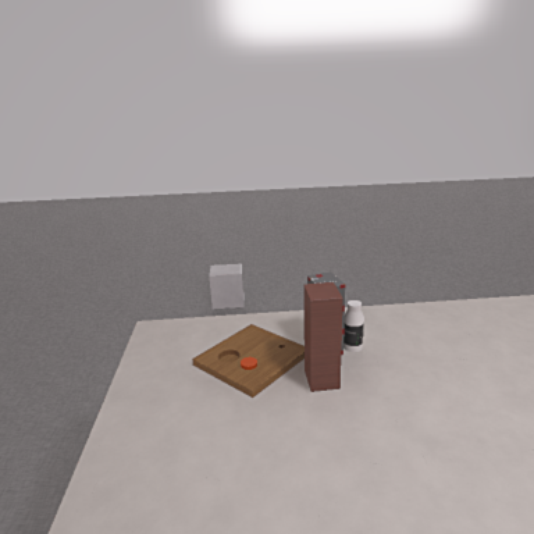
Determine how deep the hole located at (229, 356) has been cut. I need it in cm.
1.3 cm
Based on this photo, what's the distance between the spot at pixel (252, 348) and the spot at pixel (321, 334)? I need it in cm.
22.1 cm
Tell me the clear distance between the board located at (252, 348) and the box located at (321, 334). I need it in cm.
2.7 cm
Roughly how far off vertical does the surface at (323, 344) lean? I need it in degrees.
0 degrees
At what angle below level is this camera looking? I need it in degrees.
23 degrees
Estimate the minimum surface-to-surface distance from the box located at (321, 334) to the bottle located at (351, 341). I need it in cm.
7.5 cm
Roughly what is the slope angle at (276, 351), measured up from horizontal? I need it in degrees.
1 degree
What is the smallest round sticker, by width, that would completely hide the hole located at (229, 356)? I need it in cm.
4.8 cm
